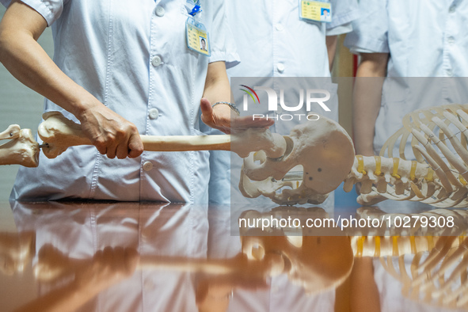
### What length does the id badge at 197,37 have (m)? Reply in plain English.
Measured along its longest side, the id badge at 197,37 is about 0.09 metres.

### How far is the id badge at 197,37 from where the picture was taken (m)? Reply in plain English.
In this image, the depth of the id badge at 197,37 is roughly 1.44 metres.

